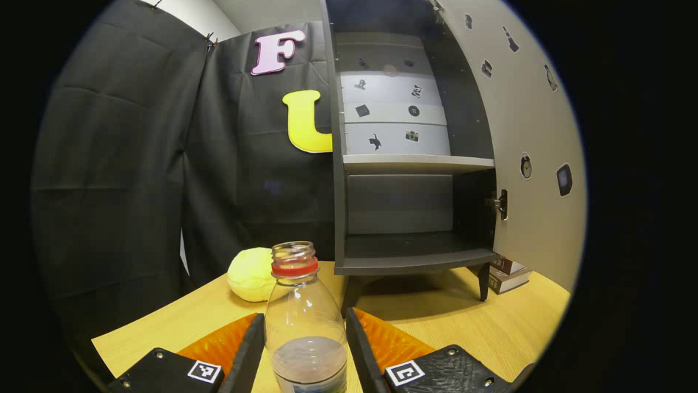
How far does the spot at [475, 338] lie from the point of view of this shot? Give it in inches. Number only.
12.7
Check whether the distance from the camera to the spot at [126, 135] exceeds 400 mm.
Yep.
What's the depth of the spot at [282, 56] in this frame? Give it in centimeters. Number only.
102.2
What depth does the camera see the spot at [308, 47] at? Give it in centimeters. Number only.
101.1
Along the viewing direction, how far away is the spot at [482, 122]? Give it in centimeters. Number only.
48.1
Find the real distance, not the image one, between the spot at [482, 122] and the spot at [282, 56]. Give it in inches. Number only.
42.8
